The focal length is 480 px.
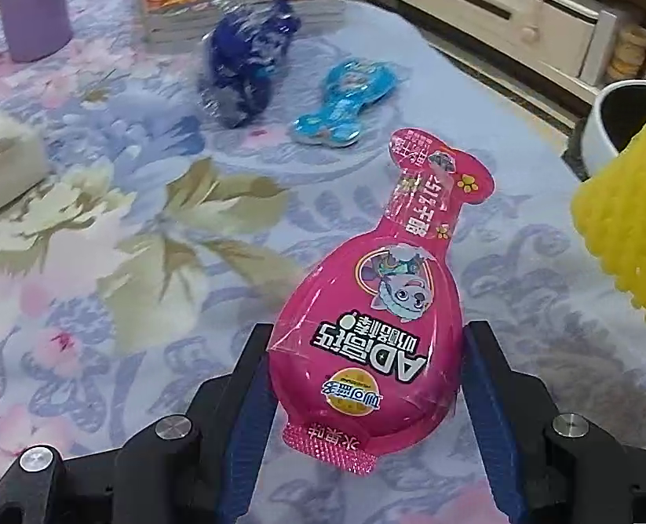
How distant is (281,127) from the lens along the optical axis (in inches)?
10.65

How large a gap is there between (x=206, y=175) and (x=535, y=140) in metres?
0.191

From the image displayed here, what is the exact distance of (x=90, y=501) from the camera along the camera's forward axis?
0.228 feet

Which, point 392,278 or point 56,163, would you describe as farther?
point 56,163

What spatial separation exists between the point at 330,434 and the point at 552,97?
1336mm

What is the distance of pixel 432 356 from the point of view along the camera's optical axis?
0.105m

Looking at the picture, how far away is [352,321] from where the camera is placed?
108 mm

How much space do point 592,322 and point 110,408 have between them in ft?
0.658

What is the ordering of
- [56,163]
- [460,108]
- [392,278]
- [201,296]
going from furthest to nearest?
[460,108] → [56,163] → [201,296] → [392,278]

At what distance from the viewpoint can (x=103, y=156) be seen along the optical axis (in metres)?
0.250

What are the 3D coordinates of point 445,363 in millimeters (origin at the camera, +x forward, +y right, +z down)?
(105, 27, 23)

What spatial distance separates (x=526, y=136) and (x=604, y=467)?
24.6 centimetres

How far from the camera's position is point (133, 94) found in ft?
0.956

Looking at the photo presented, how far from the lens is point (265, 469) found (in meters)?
0.155

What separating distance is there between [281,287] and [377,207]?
6.3cm

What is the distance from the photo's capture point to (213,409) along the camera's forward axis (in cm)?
8.9

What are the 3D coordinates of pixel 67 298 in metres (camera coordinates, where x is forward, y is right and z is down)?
(0.189, -0.109, 0.018)

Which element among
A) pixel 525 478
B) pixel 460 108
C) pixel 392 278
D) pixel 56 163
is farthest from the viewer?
pixel 460 108

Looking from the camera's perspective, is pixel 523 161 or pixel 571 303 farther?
pixel 523 161

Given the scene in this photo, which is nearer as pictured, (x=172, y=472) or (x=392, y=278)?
(x=172, y=472)

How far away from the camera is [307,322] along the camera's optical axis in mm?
109

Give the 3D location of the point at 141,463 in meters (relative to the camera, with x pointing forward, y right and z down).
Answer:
(0.072, -0.030, 0.034)

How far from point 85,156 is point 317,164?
13.4 cm
